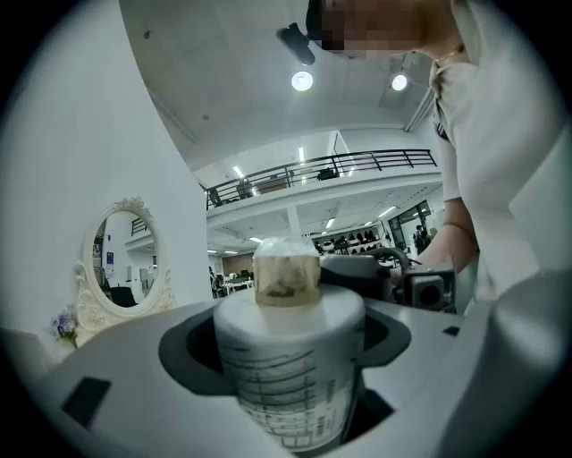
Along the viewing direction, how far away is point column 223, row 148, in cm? 404.0 centimetres.
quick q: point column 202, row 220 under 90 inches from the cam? Yes.
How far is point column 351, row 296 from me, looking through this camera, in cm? 8.3 centimetres.
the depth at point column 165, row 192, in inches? 32.9 inches.
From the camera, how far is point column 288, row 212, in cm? 318.1 centimetres.
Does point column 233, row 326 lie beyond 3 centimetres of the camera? Yes.
